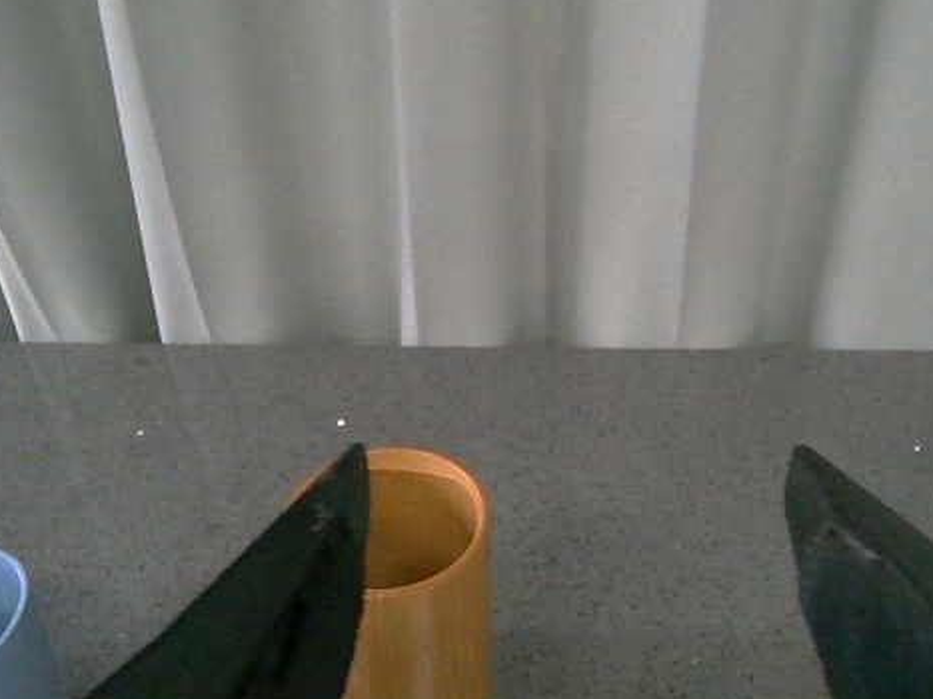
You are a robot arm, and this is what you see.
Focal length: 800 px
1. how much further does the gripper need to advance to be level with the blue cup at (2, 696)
Estimated 9.8cm.
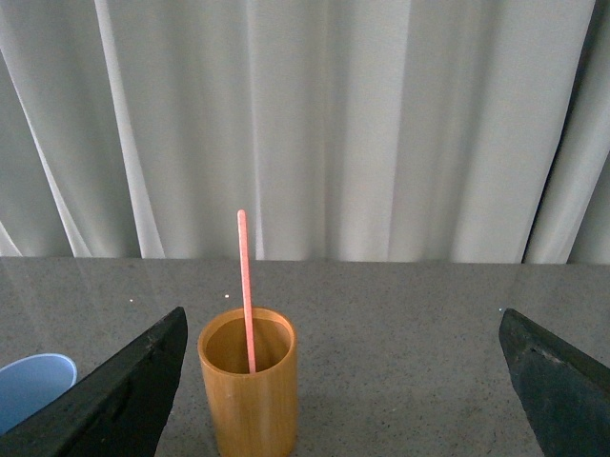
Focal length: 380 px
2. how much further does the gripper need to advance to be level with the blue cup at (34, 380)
Estimated 14.1cm.
